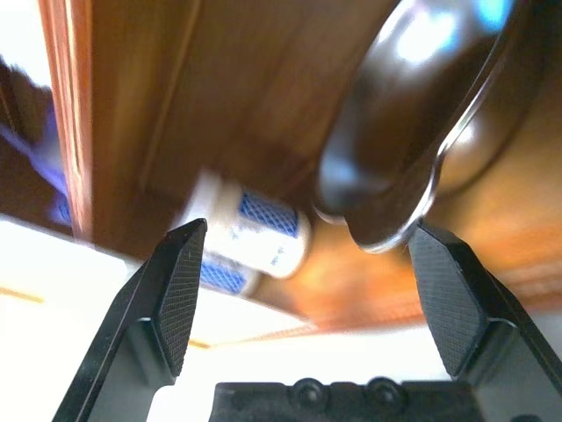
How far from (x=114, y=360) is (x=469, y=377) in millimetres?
74

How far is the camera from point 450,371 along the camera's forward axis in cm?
8.1

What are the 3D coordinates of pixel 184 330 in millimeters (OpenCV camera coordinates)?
(-23, 30, 87)

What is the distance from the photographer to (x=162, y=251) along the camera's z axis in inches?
3.47

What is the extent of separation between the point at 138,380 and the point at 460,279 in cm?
7.5

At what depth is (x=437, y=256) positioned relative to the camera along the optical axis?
93 millimetres

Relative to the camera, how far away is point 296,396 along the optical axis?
6.4 centimetres

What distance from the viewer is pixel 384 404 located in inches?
2.45

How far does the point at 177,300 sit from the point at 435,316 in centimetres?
6.7

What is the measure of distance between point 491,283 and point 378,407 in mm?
39

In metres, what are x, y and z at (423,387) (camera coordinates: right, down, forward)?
(0.027, 0.033, 0.064)

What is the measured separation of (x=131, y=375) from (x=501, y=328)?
0.075 m

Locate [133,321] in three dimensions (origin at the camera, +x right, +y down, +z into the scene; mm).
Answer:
(-29, 22, 69)

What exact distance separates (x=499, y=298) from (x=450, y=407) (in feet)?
0.089

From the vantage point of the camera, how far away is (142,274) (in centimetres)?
8.0

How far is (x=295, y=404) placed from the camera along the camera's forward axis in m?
0.062

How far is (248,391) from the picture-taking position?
6.4 cm

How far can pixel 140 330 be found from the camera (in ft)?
0.230
